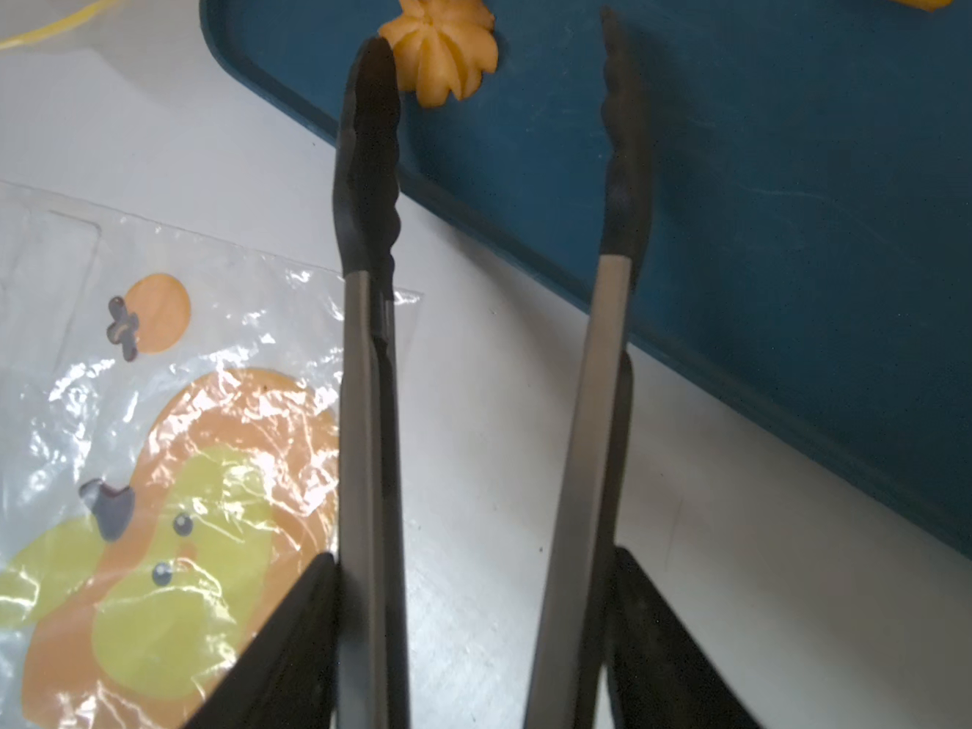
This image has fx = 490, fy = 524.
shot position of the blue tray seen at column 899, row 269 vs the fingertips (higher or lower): Higher.
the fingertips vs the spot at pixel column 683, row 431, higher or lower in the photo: Lower.
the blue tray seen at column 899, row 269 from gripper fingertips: 17.3 cm.
